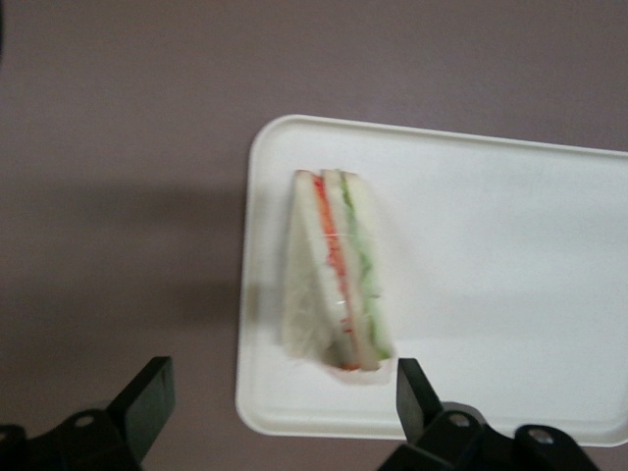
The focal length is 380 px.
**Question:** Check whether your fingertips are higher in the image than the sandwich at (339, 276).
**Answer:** no

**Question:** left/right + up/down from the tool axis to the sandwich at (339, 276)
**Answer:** right by 3.0 cm and up by 0.4 cm

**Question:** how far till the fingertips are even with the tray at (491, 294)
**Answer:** 16.6 cm

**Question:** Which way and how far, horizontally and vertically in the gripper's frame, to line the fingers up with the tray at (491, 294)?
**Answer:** right by 16.6 cm and down by 2.3 cm

